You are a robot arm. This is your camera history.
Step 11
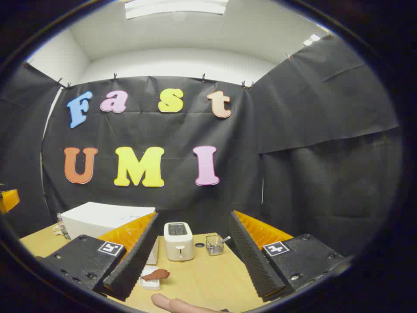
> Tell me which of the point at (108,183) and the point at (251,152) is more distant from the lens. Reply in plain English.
The point at (251,152) is further.
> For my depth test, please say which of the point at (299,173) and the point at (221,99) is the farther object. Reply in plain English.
The point at (221,99) sits farther back.
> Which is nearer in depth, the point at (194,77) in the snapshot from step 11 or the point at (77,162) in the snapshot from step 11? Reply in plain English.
It looks like the point at (77,162) in the snapshot from step 11 is nearer.
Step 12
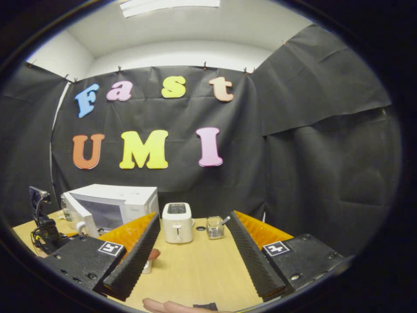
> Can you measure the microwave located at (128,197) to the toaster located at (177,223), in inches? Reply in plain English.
roughly 9.3 inches
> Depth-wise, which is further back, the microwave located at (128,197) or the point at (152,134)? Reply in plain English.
The point at (152,134) sits farther back.
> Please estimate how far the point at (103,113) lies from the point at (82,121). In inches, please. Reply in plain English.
Around 8.0 inches, point to point.
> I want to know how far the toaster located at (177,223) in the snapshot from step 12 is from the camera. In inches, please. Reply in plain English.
I'd estimate 19.9 inches.
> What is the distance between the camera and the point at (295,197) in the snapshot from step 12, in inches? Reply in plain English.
Somewhere near 27.4 inches.
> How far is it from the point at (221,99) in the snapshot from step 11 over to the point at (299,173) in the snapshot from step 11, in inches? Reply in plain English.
Best guess: 34.3 inches.
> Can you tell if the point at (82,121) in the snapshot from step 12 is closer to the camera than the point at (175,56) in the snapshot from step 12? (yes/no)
yes
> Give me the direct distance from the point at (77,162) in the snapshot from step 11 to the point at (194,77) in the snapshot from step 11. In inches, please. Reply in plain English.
51.0 inches
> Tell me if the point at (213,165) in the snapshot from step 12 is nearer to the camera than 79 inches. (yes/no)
yes
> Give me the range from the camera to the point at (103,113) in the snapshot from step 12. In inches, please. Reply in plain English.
32.3 inches from the camera.
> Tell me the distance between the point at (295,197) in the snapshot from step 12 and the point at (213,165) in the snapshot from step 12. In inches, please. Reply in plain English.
That's roughly 23.8 inches.
